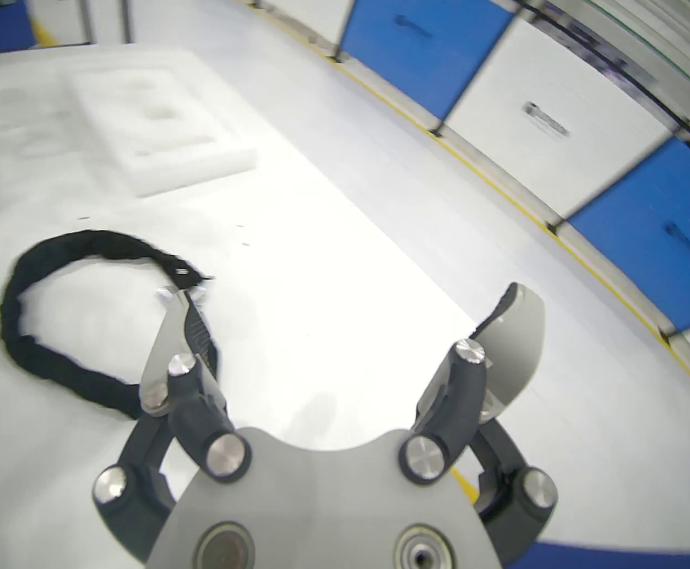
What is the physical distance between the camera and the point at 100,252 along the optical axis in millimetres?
277

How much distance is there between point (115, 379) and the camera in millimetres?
230

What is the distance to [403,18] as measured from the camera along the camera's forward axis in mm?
2098

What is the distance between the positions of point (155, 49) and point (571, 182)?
9.319 feet

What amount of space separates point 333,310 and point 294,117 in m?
1.841

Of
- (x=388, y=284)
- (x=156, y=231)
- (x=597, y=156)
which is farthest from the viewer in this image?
(x=597, y=156)

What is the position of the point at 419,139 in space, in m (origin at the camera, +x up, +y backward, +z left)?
(1.267, -2.254, -0.647)

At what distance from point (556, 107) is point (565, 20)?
1.951ft

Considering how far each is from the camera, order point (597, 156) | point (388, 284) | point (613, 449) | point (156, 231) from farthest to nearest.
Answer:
1. point (597, 156)
2. point (613, 449)
3. point (388, 284)
4. point (156, 231)

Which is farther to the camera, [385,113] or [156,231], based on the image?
[385,113]

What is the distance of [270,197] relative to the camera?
434 mm

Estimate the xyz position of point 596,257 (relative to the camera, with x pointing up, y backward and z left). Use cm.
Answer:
(22.7, -221.2, -217.8)

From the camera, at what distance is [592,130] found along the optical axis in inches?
73.81

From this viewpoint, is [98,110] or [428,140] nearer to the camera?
[98,110]

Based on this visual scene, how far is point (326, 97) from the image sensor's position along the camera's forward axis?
2.051 metres

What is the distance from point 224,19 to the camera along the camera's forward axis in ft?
7.441

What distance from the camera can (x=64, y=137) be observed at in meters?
0.338

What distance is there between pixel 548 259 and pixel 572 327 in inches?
22.26

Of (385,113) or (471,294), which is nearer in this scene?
(471,294)

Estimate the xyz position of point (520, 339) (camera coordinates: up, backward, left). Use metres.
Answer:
(-0.018, -0.088, -0.058)

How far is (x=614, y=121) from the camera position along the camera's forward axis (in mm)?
1777

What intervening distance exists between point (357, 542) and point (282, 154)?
22.28 inches

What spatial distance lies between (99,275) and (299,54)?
3020mm
